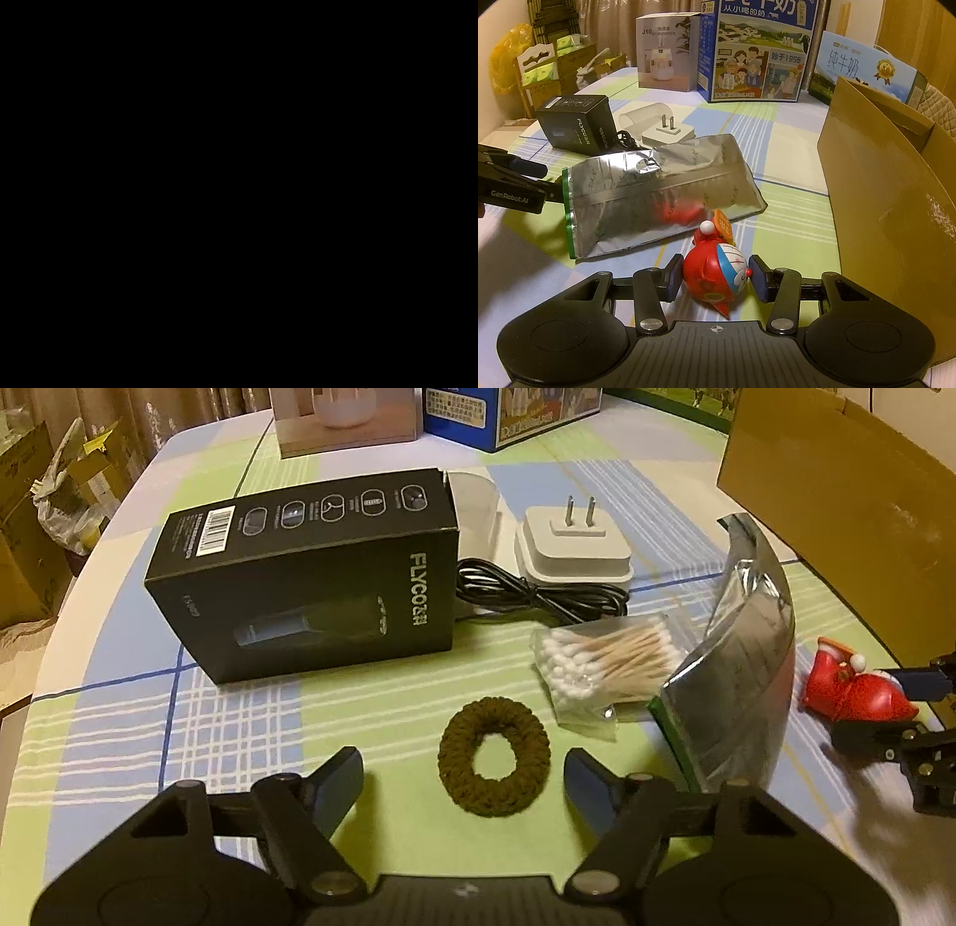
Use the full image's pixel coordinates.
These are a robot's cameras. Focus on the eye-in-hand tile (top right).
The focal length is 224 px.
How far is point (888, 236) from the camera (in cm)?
12.0
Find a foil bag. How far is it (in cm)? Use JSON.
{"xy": [663, 196], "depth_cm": 17.7}
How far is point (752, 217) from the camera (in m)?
0.23
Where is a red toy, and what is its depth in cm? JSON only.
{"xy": [713, 277], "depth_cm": 11.9}
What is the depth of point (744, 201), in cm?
21.8
